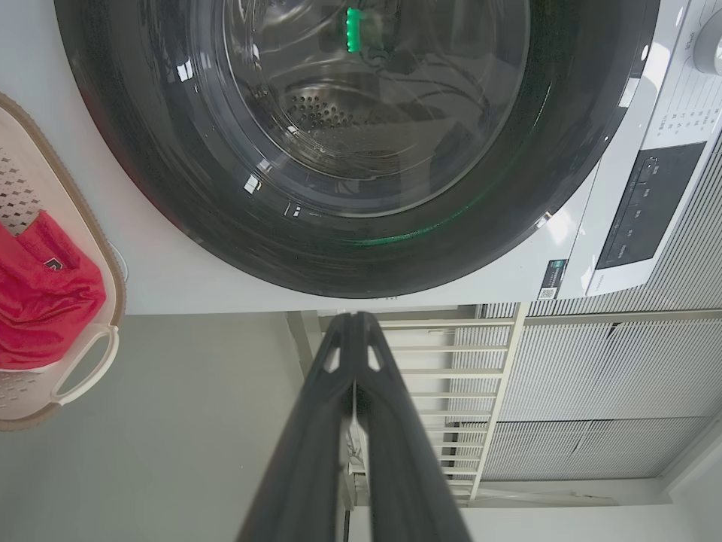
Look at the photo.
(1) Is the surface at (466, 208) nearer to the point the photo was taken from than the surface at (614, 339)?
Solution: yes
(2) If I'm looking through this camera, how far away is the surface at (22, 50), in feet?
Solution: 1.1 feet
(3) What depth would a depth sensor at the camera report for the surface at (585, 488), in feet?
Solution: 8.8 feet
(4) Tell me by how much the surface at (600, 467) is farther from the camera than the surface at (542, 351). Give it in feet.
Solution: 1.8 feet
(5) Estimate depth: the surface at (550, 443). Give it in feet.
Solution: 8.2 feet
